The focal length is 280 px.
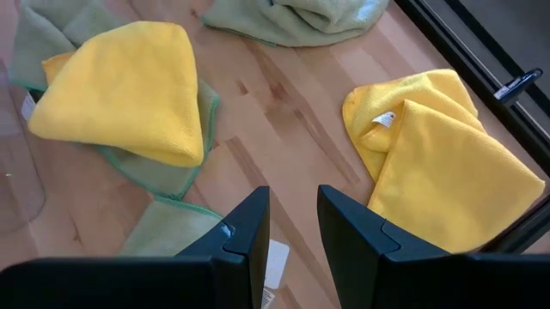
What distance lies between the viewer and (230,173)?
350 mm

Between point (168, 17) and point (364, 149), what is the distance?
0.337 meters

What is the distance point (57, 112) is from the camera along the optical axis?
0.936ft

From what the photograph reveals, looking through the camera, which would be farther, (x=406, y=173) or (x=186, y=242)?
(x=406, y=173)

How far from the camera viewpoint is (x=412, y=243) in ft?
0.207

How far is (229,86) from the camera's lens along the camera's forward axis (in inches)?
15.01

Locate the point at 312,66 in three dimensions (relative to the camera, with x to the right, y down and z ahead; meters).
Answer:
(0.054, -0.123, 0.394)

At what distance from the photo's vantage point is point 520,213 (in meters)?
0.307

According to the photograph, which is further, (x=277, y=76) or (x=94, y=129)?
(x=277, y=76)

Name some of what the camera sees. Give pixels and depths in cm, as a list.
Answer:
- yellow towel [438,154]: 32.8 cm

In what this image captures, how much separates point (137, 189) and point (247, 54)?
0.761 ft

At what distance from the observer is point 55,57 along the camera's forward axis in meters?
0.322

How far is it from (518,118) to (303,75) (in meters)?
0.291

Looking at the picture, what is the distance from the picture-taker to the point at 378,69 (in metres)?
0.397

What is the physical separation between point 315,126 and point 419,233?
17.9 cm

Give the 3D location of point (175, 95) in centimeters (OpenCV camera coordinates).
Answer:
(-10.9, -6.4, 30.8)

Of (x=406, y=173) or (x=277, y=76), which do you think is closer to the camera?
(x=406, y=173)

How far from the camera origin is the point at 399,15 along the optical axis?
42.3 centimetres
